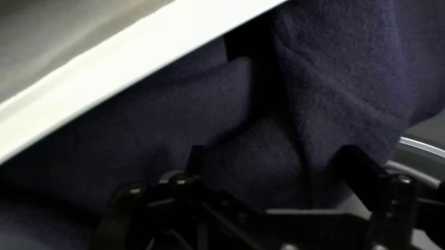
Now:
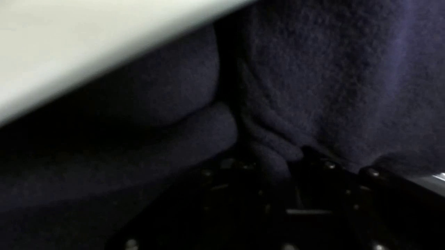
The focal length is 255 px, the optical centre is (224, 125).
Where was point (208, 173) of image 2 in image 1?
on the gripper
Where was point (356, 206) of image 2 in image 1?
on the gripper
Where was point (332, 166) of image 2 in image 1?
on the gripper
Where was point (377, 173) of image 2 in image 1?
on the gripper
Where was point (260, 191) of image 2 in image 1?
on the gripper
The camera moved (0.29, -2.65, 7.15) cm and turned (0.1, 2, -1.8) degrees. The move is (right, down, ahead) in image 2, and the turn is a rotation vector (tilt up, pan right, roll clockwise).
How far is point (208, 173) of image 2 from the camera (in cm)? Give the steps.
Same point in image 1: it moves with the camera, so can't triangulate
Depth ~ 11.8 cm
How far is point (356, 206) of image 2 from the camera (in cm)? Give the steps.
Same point in image 1: it moves with the camera, so can't triangulate
Depth ~ 8.9 cm
